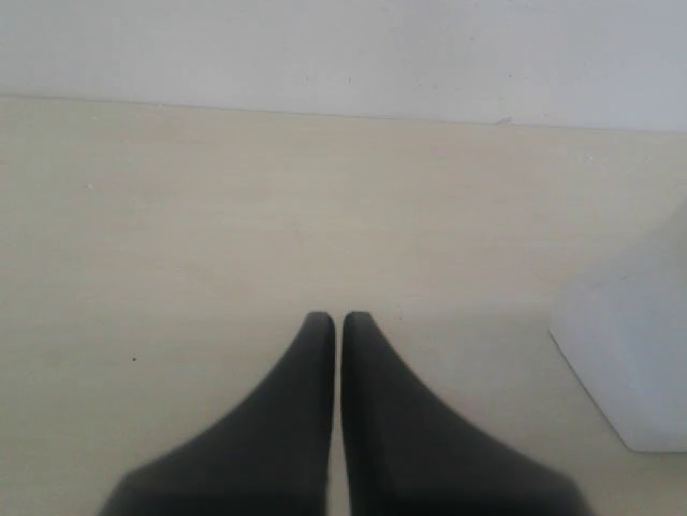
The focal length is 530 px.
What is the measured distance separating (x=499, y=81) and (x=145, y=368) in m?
0.57

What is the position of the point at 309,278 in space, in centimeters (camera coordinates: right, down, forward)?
(-2.5, 3.6, 41.6)

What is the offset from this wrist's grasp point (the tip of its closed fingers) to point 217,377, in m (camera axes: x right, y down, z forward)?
(-0.079, 0.057, 0.209)

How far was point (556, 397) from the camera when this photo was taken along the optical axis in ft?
1.15

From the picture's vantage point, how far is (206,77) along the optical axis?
63.4 cm

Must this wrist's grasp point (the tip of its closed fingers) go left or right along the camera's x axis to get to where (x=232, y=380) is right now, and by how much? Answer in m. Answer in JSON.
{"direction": "left", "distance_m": 0.069}

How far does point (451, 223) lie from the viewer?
509 millimetres

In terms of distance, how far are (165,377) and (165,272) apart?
101mm

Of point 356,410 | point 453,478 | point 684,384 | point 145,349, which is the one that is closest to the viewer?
point 453,478

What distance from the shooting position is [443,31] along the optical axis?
64.1 cm

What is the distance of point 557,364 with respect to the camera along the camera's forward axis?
0.37 metres

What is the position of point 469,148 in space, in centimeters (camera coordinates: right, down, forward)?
(15.9, -10.6, 65.8)

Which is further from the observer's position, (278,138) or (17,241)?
(278,138)

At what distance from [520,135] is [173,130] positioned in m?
0.44

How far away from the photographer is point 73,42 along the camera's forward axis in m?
0.59

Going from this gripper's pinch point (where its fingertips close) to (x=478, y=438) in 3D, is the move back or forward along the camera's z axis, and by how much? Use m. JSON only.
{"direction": "back", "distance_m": 0.051}

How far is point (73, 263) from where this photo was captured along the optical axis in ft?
1.31

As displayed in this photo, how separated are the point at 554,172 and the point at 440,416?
61.3cm

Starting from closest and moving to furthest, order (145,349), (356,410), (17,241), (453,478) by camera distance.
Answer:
(453,478)
(356,410)
(145,349)
(17,241)

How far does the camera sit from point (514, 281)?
1.463 ft

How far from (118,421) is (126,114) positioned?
1.396 feet

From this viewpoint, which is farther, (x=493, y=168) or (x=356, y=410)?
(x=493, y=168)

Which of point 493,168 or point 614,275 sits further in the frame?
point 493,168

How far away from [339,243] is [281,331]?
118 mm

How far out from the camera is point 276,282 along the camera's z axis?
40.8 centimetres

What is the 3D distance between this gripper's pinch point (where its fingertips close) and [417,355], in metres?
0.26

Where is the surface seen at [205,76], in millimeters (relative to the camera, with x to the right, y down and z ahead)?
(-162, -187, 633)
